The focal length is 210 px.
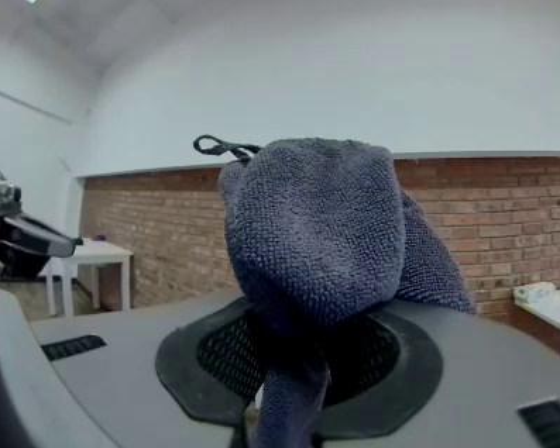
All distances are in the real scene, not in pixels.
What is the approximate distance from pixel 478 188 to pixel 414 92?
53.1 centimetres

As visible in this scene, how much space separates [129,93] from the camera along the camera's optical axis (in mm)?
1693

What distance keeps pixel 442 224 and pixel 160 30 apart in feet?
10.04

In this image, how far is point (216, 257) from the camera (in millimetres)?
1297

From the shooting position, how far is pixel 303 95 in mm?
906

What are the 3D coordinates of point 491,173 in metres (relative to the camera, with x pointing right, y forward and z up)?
(0.960, 0.690, 0.177)

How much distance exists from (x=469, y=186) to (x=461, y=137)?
0.24 meters

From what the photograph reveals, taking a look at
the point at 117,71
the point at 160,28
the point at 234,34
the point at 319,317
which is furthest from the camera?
the point at 117,71

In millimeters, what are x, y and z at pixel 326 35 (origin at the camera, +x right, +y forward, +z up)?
(237, 847, 1001)

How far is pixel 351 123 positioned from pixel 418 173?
1.287 ft

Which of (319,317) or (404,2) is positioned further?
(404,2)

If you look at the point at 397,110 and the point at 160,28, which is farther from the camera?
the point at 160,28

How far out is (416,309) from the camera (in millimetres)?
71

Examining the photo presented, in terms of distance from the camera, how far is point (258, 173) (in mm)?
78

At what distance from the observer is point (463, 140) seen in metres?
0.63

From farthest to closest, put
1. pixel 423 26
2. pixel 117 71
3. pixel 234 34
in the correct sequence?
pixel 117 71 > pixel 234 34 > pixel 423 26

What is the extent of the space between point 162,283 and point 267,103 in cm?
142.5

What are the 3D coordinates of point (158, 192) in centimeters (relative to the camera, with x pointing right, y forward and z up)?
(-96.3, 158.1, 21.8)

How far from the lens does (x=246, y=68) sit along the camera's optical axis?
3.480ft

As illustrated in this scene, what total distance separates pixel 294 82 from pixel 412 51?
618 mm

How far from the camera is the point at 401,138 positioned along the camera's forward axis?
0.74 metres

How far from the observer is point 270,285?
7.2 cm

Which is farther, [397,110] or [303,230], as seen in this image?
[397,110]
